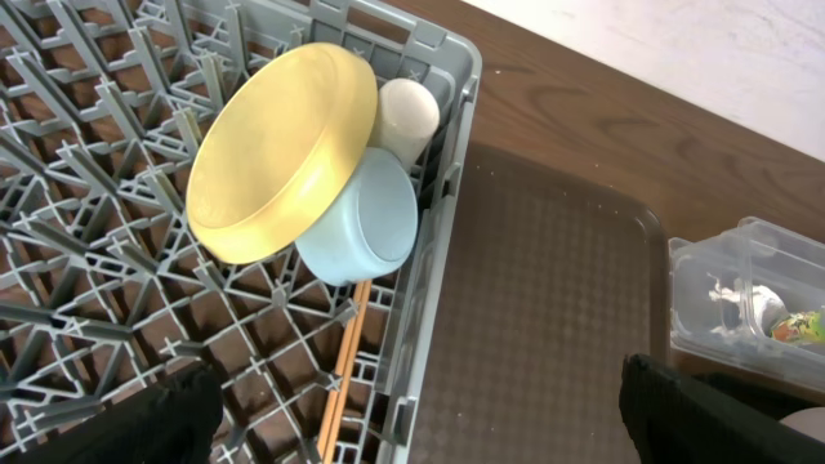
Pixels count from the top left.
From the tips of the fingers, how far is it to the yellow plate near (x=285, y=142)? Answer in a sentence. The Euclidean distance from the gripper fingertips to the yellow plate is 21.8 cm.
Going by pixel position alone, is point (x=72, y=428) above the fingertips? No.
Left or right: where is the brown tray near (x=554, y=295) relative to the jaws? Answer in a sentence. The brown tray lies to the gripper's right.
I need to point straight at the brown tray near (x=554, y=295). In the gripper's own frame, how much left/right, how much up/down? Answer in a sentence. In the gripper's frame, pointing the fingers straight at the brown tray near (x=554, y=295) calls for a shift of 15.2 cm right and 19.2 cm down.
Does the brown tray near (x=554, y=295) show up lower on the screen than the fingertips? No.
